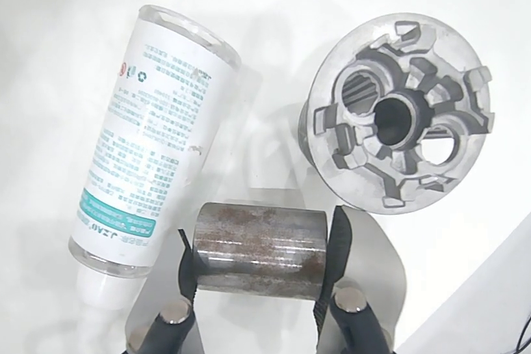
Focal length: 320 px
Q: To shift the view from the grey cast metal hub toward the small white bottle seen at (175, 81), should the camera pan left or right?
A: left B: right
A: A
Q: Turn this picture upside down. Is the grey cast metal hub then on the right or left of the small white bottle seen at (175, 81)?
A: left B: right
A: A
